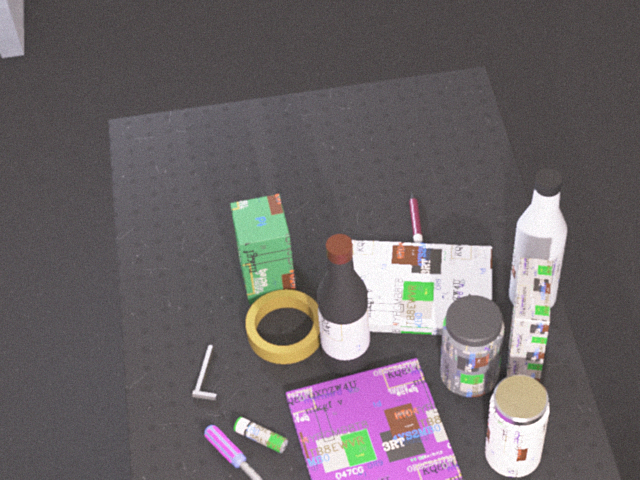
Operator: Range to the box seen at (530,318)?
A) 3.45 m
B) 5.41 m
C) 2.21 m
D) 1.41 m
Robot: D
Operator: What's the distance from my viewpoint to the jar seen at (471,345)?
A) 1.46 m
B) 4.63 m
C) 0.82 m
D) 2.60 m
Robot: A
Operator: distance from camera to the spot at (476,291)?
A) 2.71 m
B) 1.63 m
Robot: B
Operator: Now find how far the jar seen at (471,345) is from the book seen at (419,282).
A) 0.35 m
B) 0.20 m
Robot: B
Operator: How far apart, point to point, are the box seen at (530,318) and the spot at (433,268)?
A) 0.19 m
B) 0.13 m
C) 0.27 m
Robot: C
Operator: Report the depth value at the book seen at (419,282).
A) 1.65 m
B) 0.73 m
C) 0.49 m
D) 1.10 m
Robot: A
